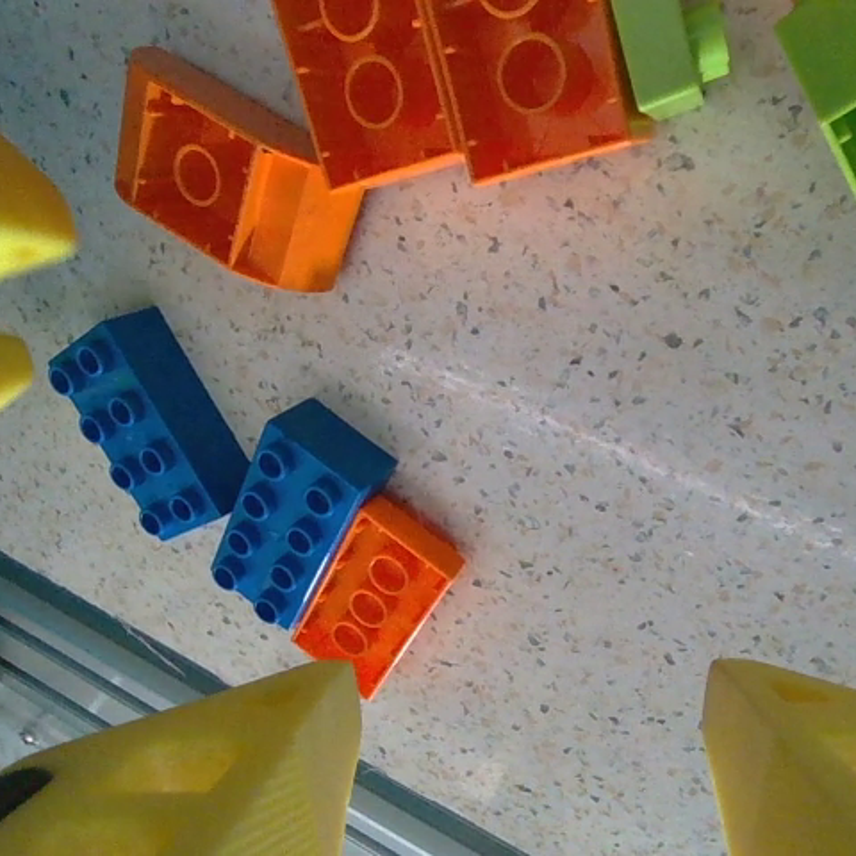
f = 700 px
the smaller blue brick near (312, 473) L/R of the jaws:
Left.
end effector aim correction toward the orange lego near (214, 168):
Left: 7.0 cm, up: 5.7 cm.
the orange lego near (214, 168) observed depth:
15.4 cm.
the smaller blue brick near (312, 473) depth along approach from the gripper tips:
9.0 cm.
